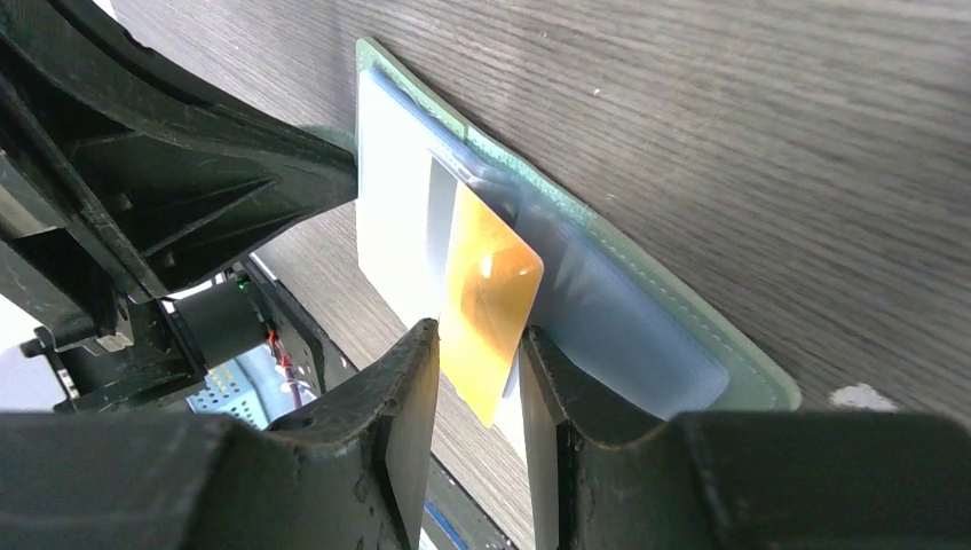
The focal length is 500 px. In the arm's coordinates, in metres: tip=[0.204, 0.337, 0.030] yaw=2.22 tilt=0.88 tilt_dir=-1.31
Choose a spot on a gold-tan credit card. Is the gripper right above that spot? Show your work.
Gold-tan credit card: pixel (494, 266)
Where the gripper would land: (488, 327)
Gap right in the image ≈ 0.001 m
Gap up in the image ≈ 0.023 m
Image right, in the arm's axes = (cos(yaw), sin(yaw)) = (cos(2.22), sin(2.22)) = (-0.605, 0.797)
Image up, in the arm's axes = (-sin(yaw), cos(yaw)) = (-0.797, -0.605)
Move = gap right * image right + gap up * image up = 0.001 * (-0.605, 0.797) + 0.023 * (-0.797, -0.605) = (-0.019, -0.013) m
New position = tip + move = (0.204, 0.337) + (-0.019, -0.013) = (0.185, 0.324) m
Distance to move = sqrt((-0.019)^2 + (-0.013)^2) = 0.023 m
Lined up (within 0.02 m)? 0.023 >= 0.02, so no
